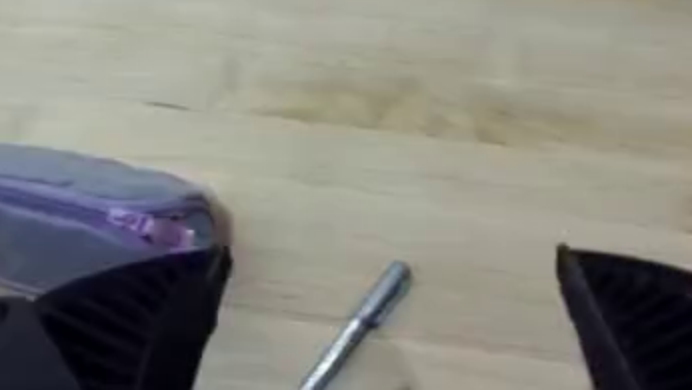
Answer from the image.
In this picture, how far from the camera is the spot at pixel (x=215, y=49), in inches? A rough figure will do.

21 inches

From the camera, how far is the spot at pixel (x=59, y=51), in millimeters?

553 millimeters

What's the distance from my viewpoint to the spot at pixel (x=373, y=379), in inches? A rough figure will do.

17 inches

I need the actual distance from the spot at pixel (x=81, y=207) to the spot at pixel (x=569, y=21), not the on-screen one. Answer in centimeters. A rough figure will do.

35 centimeters

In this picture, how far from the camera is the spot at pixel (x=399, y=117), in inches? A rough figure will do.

20 inches

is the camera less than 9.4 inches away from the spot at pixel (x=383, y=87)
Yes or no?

No

